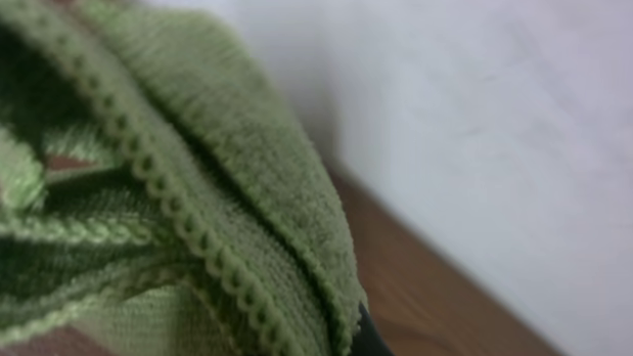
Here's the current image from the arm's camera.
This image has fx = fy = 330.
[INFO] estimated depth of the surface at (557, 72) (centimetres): 19.1
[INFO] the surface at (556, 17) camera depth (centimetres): 17.6
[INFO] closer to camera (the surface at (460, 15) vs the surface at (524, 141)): surface at (460, 15)
